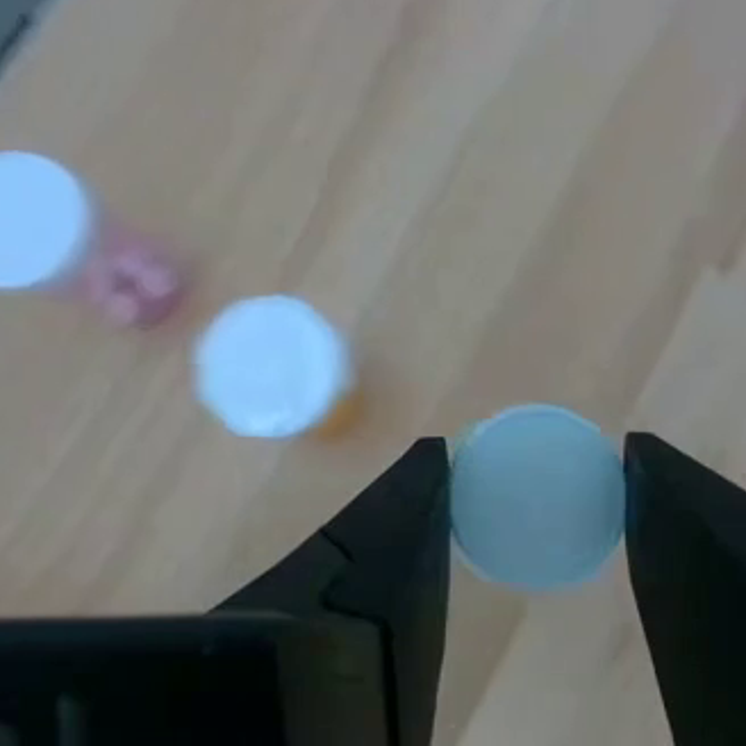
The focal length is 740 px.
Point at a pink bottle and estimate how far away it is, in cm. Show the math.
Position in the image: (32, 237)
Endpoints: (49, 292), (79, 183)
Size in the image = sqrt((79 - 49)**2 + (292 - 183)**2) = 113 px
Actual size ~ 2.1 cm
Distance = focal length * actual size / size in the image = 740 * 2.1 / 113 = 13.8 cm
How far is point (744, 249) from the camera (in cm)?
36.0
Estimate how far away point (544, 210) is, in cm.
35.7
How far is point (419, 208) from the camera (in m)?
0.201
